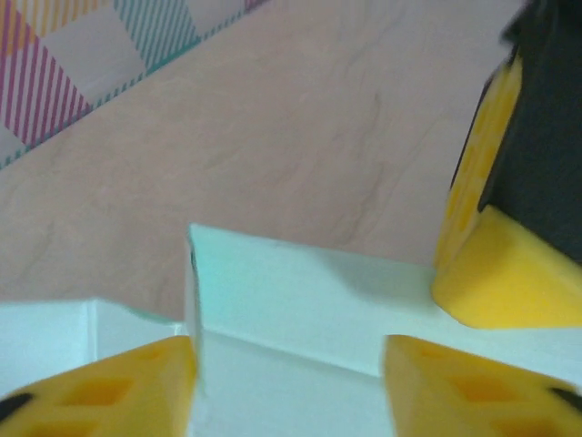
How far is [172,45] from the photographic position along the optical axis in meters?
0.478

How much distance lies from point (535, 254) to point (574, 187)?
0.014 meters

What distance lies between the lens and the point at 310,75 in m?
0.408

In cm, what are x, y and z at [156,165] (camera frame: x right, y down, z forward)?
(-13.2, -5.6, 36.4)

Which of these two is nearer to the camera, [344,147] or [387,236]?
[387,236]

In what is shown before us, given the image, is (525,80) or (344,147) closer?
(525,80)

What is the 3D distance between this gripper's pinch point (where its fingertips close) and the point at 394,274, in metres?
0.038

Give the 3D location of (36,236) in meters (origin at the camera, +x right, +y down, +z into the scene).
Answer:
(-0.236, 0.016, 0.336)

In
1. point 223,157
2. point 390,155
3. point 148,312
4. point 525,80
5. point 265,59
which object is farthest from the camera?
point 265,59

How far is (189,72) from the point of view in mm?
442

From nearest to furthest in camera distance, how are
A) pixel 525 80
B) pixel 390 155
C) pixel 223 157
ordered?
1. pixel 525 80
2. pixel 390 155
3. pixel 223 157

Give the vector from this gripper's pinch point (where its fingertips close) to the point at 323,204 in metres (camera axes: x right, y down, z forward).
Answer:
(0.032, -0.049, 0.219)

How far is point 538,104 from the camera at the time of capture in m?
0.064

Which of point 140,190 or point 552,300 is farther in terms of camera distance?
point 140,190

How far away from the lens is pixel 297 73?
41.3cm

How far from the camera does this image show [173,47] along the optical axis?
481 millimetres

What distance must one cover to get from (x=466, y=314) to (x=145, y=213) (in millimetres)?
300

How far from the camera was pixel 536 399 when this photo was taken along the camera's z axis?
60 mm

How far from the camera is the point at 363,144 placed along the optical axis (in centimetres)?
34.2

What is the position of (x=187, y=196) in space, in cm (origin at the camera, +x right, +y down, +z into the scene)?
(-9.2, -2.2, 33.6)

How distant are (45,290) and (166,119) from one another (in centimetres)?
21.1

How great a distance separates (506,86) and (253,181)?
26.6 cm

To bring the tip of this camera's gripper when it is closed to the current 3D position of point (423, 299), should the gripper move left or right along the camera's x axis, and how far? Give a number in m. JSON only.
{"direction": "right", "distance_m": 0.038}

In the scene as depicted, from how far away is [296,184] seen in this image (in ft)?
1.073

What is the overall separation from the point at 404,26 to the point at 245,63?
7.84 inches

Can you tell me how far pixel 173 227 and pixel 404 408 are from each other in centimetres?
27.5

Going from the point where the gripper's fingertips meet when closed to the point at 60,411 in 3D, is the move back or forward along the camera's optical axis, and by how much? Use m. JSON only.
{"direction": "back", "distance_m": 0.035}
